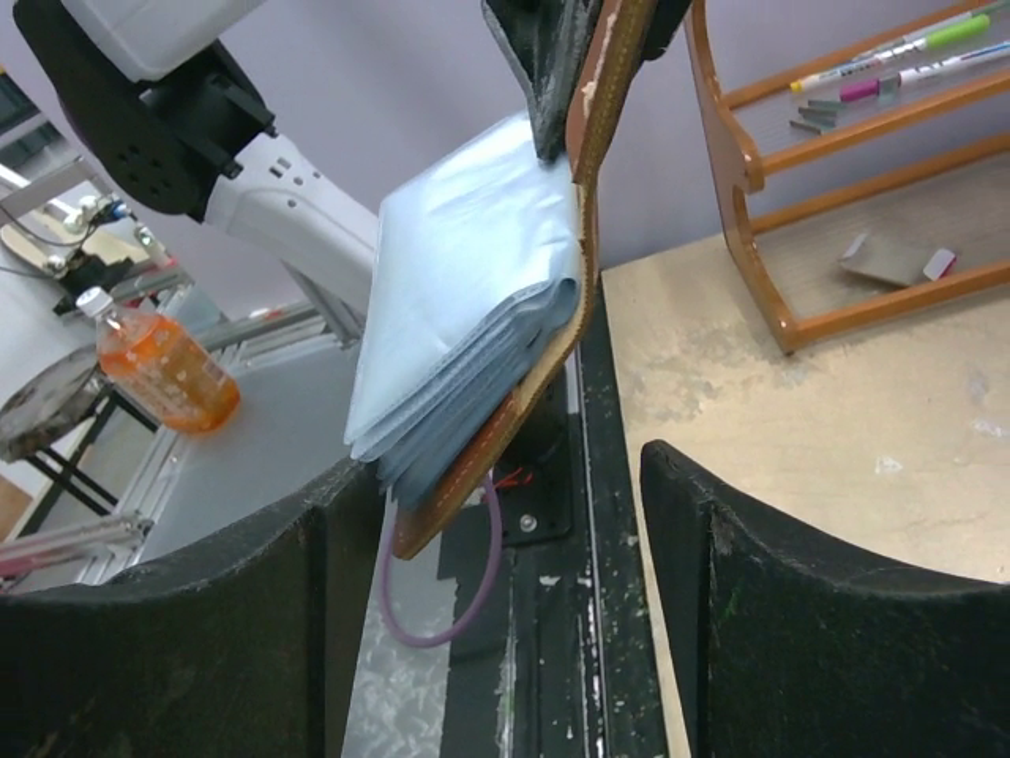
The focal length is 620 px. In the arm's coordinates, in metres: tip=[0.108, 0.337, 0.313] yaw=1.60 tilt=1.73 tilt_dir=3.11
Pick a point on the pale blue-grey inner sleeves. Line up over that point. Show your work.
Pale blue-grey inner sleeves: at (458, 302)
Spot straight below the gripper: (510, 453)
Gap right in the image: about 0.007 m (measured parallel to the ground, though from here the point appears left of the landing spot)
Gap up in the image: about 0.002 m
Image right, in the arm's axes = (cos(yaw), sin(yaw)) = (cos(1.60), sin(1.60)) = (-0.029, 1.000)
Image up, in the arm's axes = (-sin(yaw), cos(yaw)) = (-1.000, -0.029)
Move = gap right * image right + gap up * image up = 0.007 * (-0.029, 1.000) + 0.002 * (-1.000, -0.029) = (-0.002, 0.007) m
Target = tip + move = (0.108, 0.337) + (-0.002, 0.007) = (0.106, 0.344) m
Distance to move = sqrt((-0.002)^2 + 0.007^2) = 0.007 m
Lined up before the move (within 0.02 m)? 0.007 < 0.02, so yes
